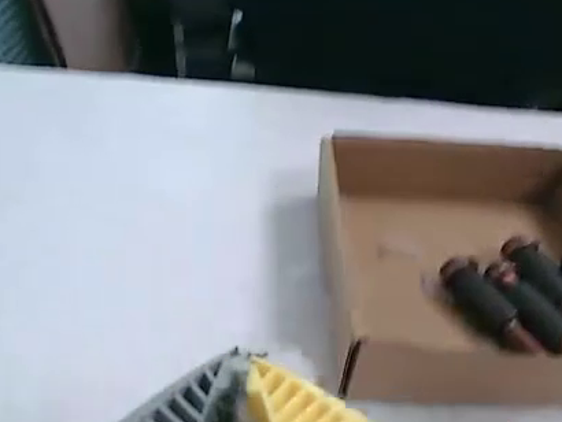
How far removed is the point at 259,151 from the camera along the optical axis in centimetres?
44.1

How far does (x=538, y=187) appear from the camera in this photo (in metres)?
0.39

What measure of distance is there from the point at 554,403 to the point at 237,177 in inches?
9.17

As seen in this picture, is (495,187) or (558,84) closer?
(495,187)

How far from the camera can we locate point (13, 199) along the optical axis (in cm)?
37.9

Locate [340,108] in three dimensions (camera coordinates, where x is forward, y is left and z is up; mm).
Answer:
(502, -48, 82)

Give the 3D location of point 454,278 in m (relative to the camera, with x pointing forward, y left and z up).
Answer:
(0.325, -0.091, -0.036)

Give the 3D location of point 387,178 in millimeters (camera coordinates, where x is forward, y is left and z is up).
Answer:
(391, -67, 20)

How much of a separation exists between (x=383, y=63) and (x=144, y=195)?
1.377 ft

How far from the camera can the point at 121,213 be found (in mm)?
376

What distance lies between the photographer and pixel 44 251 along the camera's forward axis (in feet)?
1.12

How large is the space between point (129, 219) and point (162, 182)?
0.142 ft

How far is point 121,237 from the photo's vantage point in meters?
0.36

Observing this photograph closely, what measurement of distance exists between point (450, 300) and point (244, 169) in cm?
16.8

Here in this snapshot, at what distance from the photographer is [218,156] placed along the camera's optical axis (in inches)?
17.07

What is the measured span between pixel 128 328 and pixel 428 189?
20.6cm

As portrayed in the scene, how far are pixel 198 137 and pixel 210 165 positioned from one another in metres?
0.04

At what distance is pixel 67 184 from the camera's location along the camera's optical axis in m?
0.40

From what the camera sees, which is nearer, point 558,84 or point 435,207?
point 435,207

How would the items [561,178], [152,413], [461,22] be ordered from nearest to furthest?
[152,413], [561,178], [461,22]

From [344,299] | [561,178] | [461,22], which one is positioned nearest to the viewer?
[344,299]

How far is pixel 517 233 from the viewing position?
0.38 meters

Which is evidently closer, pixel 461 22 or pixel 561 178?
pixel 561 178
